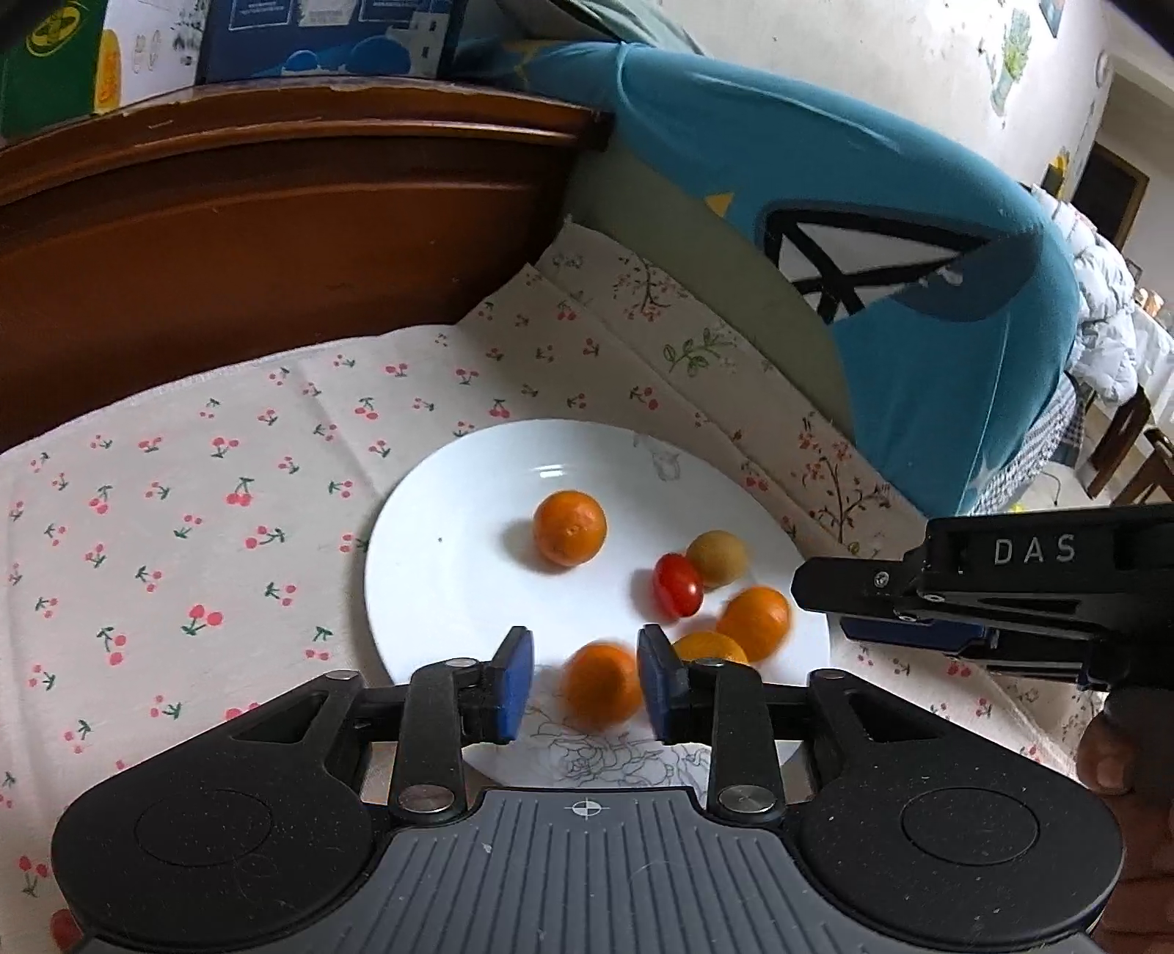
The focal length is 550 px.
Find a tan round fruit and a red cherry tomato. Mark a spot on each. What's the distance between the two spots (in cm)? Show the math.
Tan round fruit: pixel (719, 555), depth ≈ 23.4 cm
Red cherry tomato: pixel (679, 591), depth ≈ 22.3 cm
Gap in the image plane ≈ 2.4 cm
Depth gap = 23.4 − 22.3 = 1.1 cm
Total distance = √(gap in the image plane² + depth gap²) = √(2.4² + 1.1²) = 2.6 cm
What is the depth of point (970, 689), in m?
0.229
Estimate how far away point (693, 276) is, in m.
0.284
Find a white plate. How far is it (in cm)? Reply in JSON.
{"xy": [454, 568], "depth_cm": 21.7}
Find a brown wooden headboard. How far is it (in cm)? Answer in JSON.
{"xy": [213, 227], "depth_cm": 21.5}
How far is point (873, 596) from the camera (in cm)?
14.6
